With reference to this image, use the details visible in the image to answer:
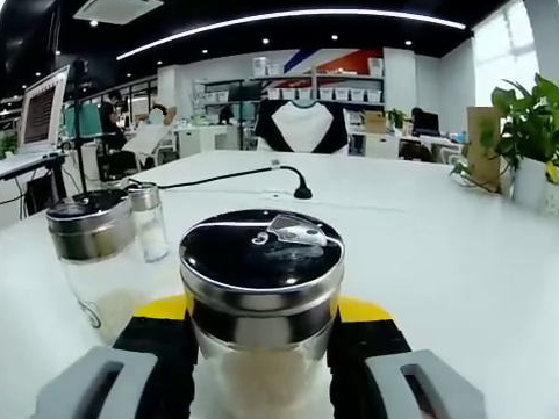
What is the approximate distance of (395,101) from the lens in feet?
13.400

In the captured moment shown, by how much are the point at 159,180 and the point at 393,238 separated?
58.2 centimetres

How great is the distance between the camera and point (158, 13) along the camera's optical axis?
2.496 meters

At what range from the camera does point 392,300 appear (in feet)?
0.680

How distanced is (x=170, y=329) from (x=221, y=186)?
0.509 m

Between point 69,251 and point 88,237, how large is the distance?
0.050ft

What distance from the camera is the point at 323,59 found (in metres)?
4.435

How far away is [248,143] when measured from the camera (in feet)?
14.188

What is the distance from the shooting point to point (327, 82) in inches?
173.96

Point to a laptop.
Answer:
(44, 108)

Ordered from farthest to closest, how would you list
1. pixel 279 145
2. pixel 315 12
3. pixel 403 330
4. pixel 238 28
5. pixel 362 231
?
pixel 238 28 → pixel 315 12 → pixel 279 145 → pixel 362 231 → pixel 403 330

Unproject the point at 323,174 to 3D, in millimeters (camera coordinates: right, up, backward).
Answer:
(124, 96, -671)

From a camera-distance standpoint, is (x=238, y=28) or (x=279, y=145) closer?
(x=279, y=145)

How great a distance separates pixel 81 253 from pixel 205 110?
5.865 meters

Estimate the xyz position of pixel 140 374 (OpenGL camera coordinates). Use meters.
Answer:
(-0.035, -0.045, -0.046)

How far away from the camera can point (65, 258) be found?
0.282 ft

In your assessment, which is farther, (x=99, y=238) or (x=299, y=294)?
(x=99, y=238)

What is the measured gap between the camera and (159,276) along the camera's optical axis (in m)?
0.234
